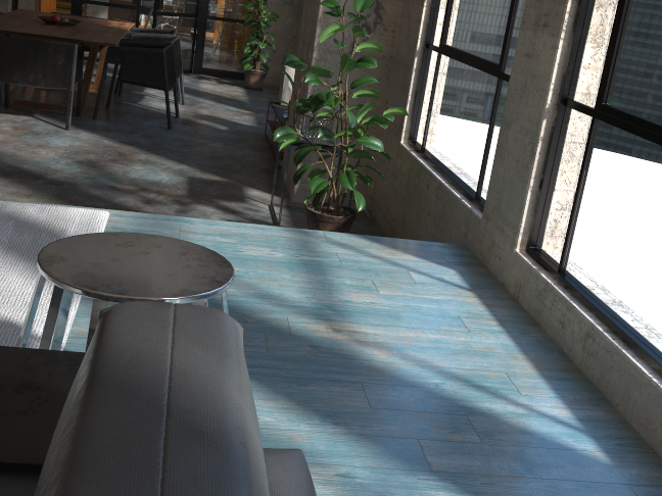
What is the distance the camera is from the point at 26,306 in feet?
9.55

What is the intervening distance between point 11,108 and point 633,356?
6.95 m

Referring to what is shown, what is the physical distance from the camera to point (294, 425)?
2.45 m

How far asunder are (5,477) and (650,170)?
88.5 inches

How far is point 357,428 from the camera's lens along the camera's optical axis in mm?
2490

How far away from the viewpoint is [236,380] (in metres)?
1.13

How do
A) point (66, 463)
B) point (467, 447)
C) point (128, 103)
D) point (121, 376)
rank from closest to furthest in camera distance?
point (66, 463) → point (121, 376) → point (467, 447) → point (128, 103)

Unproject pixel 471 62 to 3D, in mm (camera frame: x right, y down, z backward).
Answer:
(743, -983, -4806)

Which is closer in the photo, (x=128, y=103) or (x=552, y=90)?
(x=552, y=90)

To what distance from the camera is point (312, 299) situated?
11.1 ft

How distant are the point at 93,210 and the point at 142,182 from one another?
2466 mm

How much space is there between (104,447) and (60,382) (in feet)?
2.56

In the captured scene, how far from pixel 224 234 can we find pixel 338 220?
145cm

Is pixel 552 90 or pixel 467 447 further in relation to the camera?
pixel 552 90

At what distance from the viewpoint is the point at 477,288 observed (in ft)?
12.5

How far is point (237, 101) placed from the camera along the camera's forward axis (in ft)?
35.1

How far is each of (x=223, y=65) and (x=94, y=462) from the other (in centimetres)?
1210

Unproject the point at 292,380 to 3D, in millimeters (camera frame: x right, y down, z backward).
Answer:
(-115, 394, -2711)

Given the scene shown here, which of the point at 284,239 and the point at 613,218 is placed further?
the point at 284,239

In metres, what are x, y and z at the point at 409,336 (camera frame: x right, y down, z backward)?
(0.27, 0.31, -3.18)

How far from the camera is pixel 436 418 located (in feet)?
8.58

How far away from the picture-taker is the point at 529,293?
142 inches

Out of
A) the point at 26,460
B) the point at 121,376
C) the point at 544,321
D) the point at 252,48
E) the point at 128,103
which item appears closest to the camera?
the point at 121,376
